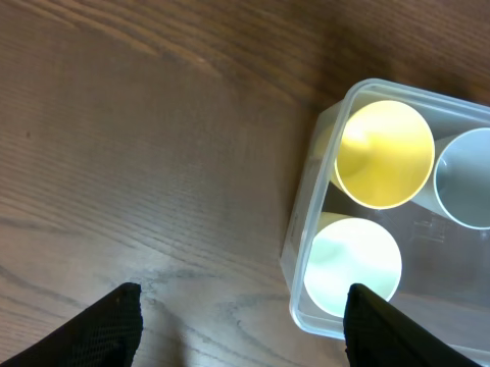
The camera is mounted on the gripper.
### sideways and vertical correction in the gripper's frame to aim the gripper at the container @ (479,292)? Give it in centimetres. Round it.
26 cm to the right and 19 cm down

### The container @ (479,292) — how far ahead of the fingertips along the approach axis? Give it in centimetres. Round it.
around 20 cm

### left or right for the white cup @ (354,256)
right

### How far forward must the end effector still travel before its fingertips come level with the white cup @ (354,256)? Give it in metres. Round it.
around 0.13 m

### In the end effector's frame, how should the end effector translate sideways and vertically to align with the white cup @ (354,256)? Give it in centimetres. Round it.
9 cm to the right and 9 cm down

